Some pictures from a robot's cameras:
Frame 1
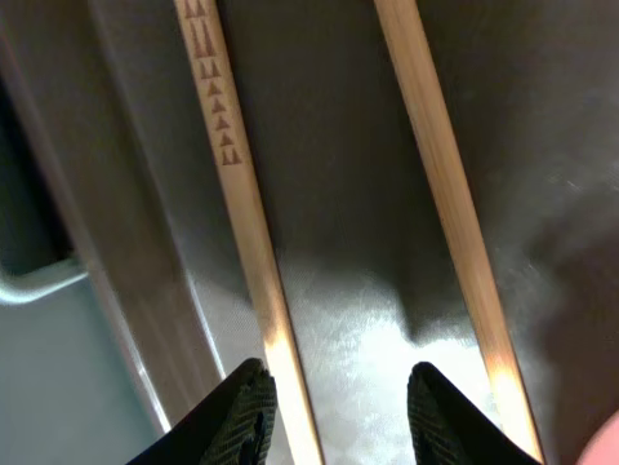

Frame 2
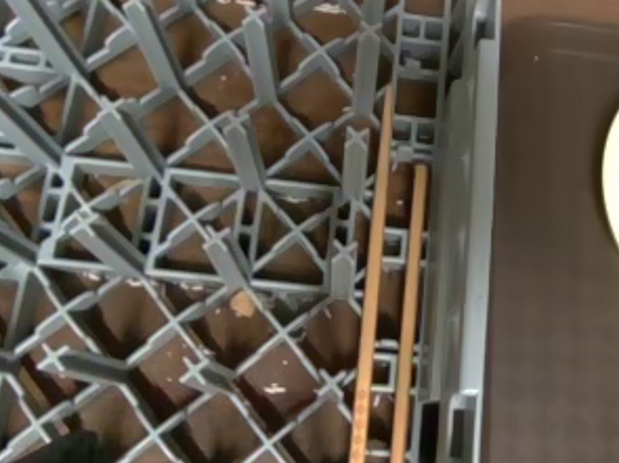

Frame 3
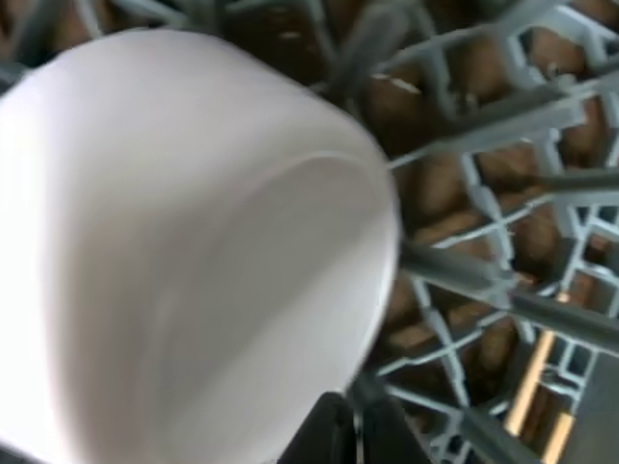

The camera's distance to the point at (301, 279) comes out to 12.0 cm.
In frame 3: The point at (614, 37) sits 21.3 cm from the camera.
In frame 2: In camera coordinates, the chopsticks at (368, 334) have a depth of 34.1 cm.
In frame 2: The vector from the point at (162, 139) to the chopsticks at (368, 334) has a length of 15.7 cm.
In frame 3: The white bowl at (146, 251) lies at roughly 8.9 cm from the camera.
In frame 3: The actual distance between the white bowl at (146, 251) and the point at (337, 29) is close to 14.7 cm.
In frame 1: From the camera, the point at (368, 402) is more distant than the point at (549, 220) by 2.5 cm.
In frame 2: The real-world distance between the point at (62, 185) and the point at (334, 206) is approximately 14.4 cm.
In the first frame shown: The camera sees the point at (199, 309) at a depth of 11.1 cm.
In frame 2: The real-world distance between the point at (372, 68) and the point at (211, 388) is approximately 17.5 cm.
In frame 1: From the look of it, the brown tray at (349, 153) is 9.1 cm from the camera.
